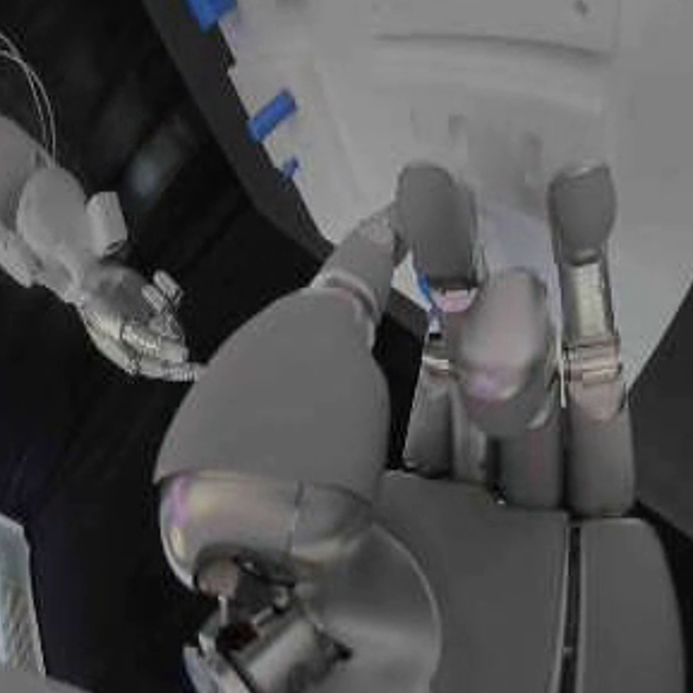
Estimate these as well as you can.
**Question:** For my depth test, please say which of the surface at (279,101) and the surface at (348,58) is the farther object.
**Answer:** The surface at (279,101) is the more distant one.

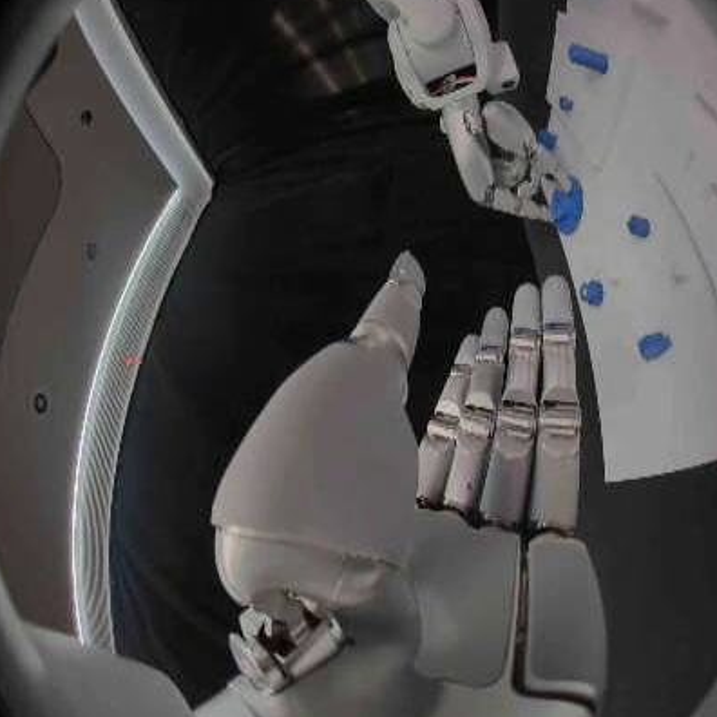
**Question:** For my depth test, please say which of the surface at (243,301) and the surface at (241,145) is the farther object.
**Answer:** The surface at (241,145) is the more distant one.

